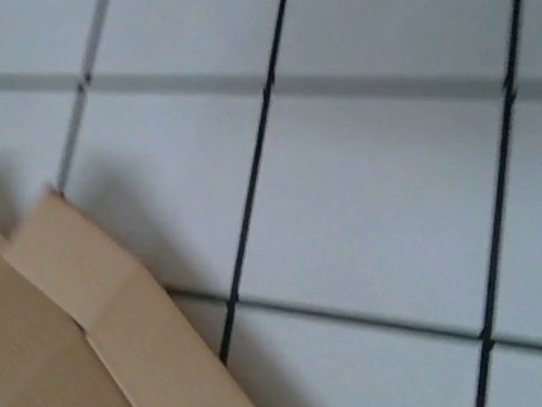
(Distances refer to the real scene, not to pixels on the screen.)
dist the spot at pixel (406, 301) to the spot at pixel (529, 159): 7.2 cm
depth reading for the spot at pixel (529, 159): 24.5 cm
range to the spot at pixel (193, 79): 29.1 cm
the spot at pixel (359, 185) range from camera: 25.7 cm
distance between the spot at pixel (147, 212) and the spot at pixel (359, 185): 9.7 cm
camera depth of the spot at pixel (41, 253): 25.9 cm
the spot at pixel (147, 212) z distance from camera: 27.7 cm
